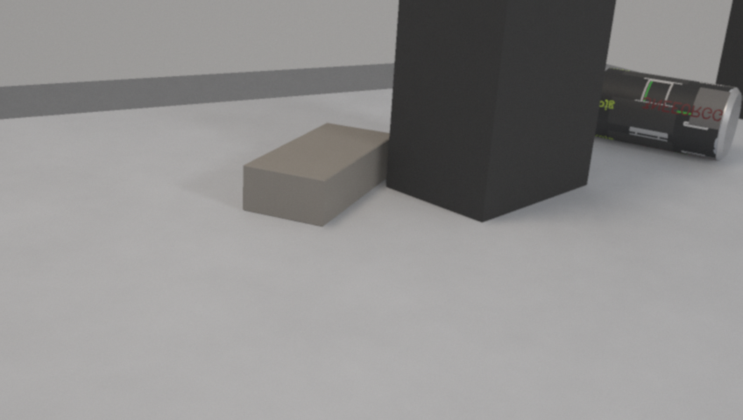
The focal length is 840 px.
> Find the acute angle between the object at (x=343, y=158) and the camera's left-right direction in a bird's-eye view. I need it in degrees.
68
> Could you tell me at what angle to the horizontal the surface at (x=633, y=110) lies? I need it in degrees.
82
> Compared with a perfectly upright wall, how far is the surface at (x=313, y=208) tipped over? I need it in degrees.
0
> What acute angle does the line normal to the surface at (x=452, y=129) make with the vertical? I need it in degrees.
90
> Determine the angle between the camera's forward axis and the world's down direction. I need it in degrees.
70
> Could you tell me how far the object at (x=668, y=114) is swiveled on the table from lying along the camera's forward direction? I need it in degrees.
59
